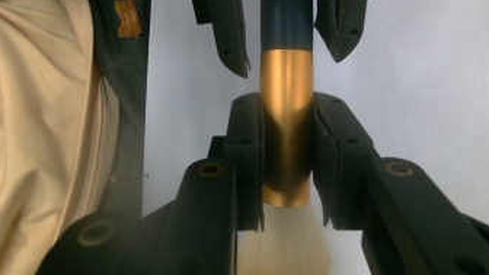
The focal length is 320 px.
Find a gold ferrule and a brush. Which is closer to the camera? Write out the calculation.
Gold ferrule: pixel (285, 74), depth ≈ 8.2 cm
Brush: pixel (285, 249), depth ≈ 15.1 cm
Depths: 8.2 < 15.1
Closer: gold ferrule
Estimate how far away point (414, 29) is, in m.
0.160
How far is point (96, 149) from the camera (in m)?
0.243
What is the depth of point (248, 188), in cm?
6.7
